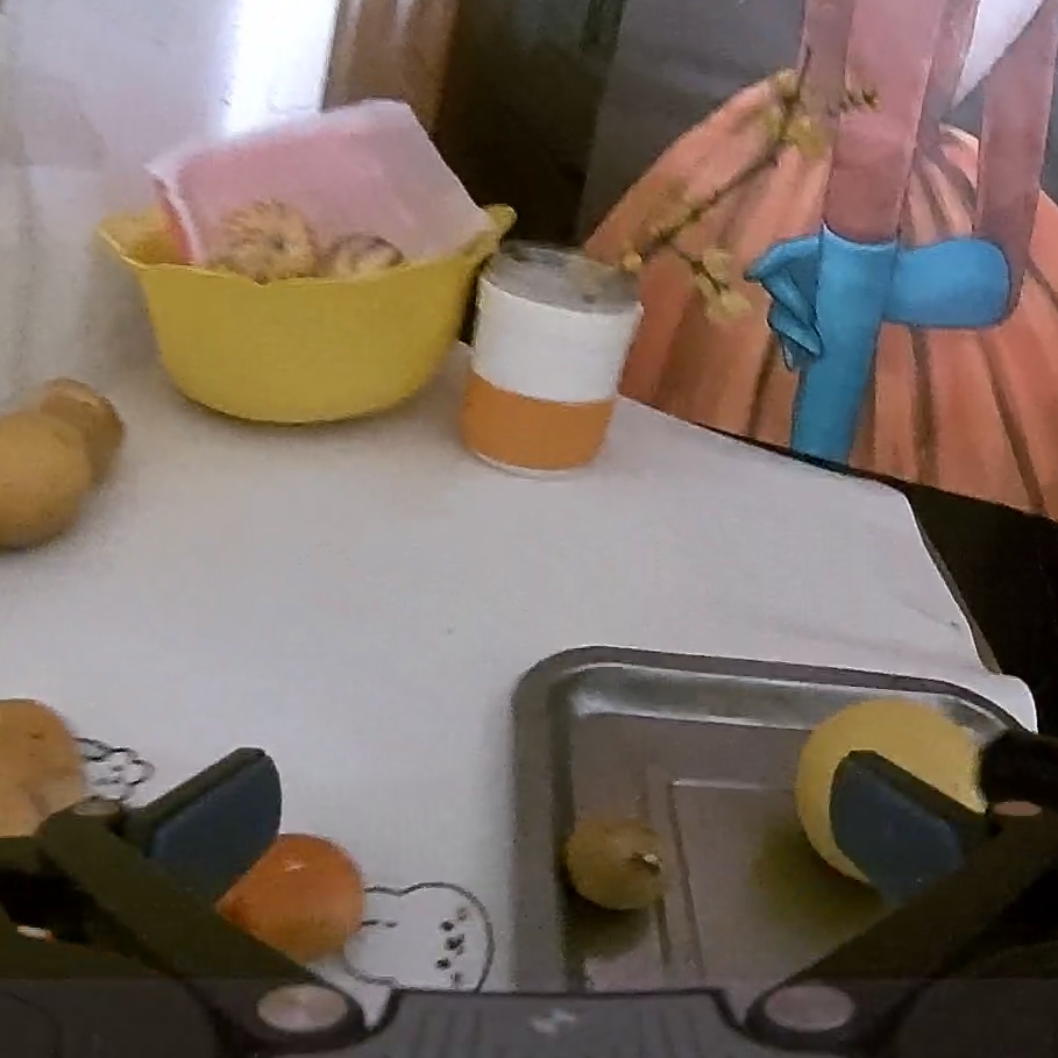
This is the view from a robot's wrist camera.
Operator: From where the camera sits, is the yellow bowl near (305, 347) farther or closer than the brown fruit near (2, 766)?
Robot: farther
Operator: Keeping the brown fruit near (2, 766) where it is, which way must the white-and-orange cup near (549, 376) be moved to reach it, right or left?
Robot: left
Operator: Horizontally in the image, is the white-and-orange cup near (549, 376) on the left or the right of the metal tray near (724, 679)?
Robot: left
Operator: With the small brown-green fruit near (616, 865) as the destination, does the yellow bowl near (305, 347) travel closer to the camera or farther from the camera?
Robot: closer
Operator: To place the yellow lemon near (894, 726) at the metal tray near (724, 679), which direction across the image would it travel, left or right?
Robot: left
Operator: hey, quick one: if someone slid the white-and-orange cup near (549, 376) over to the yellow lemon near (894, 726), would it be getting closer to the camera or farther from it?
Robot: closer
